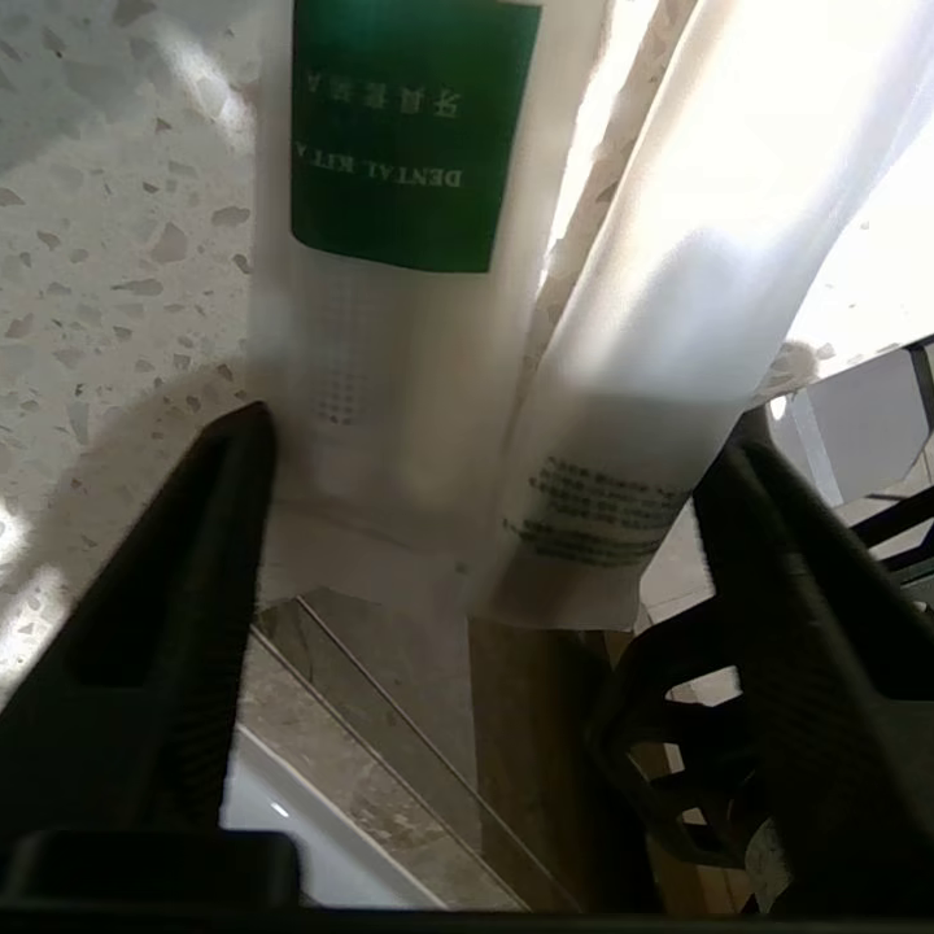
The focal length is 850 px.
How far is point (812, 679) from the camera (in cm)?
8.6
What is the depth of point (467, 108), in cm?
9.2
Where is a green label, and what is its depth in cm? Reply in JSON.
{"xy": [409, 66], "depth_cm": 9.0}
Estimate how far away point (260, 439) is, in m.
0.116
